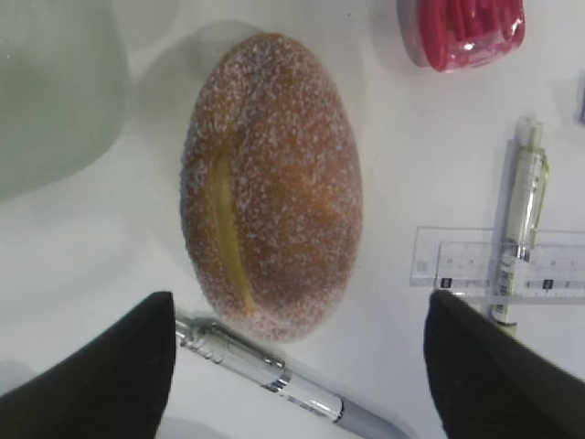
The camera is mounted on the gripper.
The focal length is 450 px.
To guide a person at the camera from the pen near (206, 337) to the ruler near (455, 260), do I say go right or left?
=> right
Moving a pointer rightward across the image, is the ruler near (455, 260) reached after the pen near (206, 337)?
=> yes
